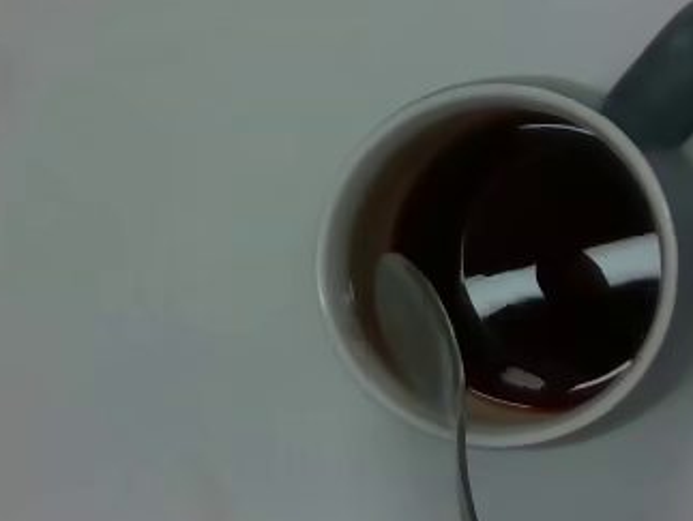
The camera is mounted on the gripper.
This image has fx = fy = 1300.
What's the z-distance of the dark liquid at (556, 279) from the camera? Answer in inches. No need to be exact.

14 in

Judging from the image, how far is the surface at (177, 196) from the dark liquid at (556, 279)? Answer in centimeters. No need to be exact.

12 cm

